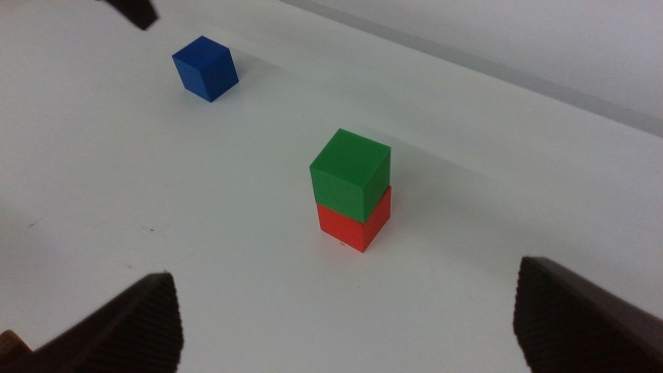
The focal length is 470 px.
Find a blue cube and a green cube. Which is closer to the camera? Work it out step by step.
Blue cube: at (203, 60), depth ≈ 56.2 cm
Green cube: at (350, 165), depth ≈ 38.1 cm
Compare the depths: 38.1 < 56.2
Closer to the camera: green cube
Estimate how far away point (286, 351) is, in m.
0.403
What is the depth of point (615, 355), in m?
0.080
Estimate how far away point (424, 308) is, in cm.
41.6
